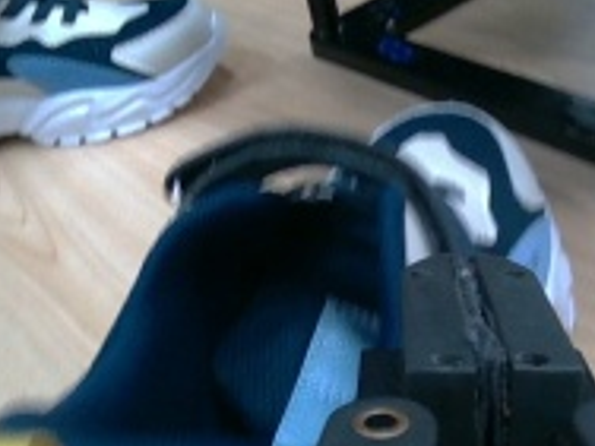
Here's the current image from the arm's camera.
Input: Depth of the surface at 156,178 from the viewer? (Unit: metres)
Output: roughly 0.35 metres
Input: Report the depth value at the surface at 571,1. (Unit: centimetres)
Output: roughly 40 centimetres
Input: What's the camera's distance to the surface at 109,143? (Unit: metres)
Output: roughly 0.39 metres
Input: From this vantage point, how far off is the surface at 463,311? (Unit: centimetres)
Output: roughly 9 centimetres
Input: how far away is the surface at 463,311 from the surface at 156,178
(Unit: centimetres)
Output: roughly 28 centimetres
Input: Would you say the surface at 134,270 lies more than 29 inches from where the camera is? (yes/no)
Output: no
